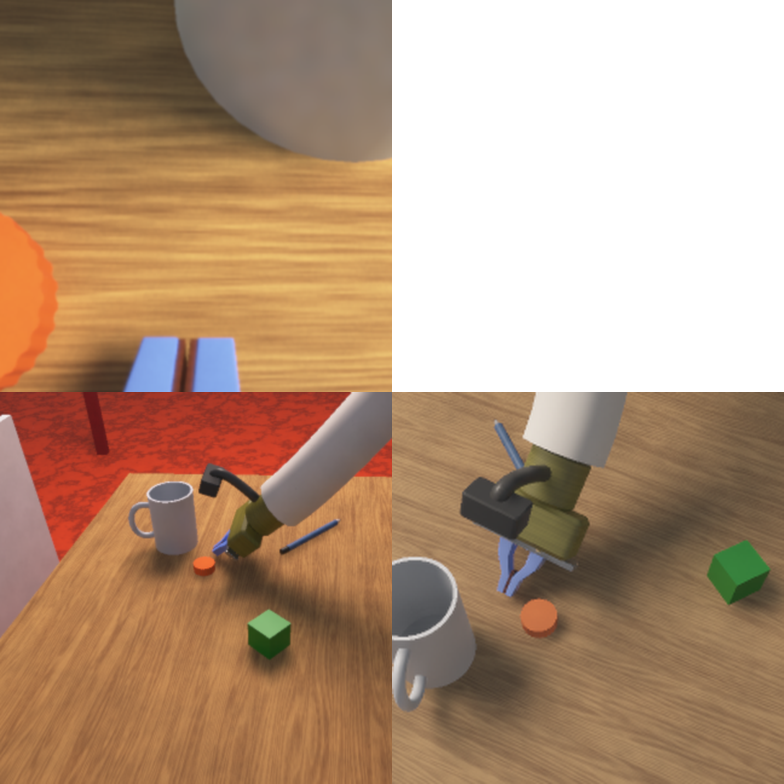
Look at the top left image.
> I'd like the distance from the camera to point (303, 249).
From the viewpoint of this photo, point (303, 249) is 122 mm away.
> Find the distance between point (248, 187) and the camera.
The camera is separated from point (248, 187) by 125 mm.
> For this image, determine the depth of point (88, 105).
From where the picture was taken, point (88, 105) is about 128 mm away.
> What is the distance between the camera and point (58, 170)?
Point (58, 170) sits 125 mm from the camera.
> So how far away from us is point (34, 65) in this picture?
Seen from the camera, point (34, 65) lies at a depth of 130 mm.
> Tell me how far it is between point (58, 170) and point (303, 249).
In the real scene, point (58, 170) and point (303, 249) are separated by 49 mm, point to point.
